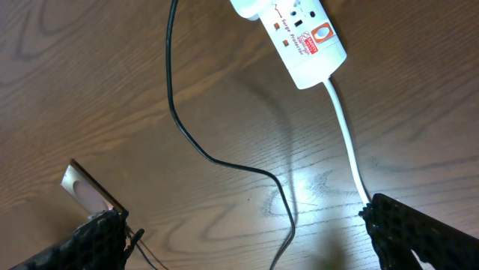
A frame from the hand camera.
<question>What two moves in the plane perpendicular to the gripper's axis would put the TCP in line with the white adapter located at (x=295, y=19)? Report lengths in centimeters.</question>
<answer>Move the gripper 6.6 cm right and 7.5 cm up.</answer>
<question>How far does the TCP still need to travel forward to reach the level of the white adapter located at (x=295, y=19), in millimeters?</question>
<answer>Roughly 238 mm.</answer>
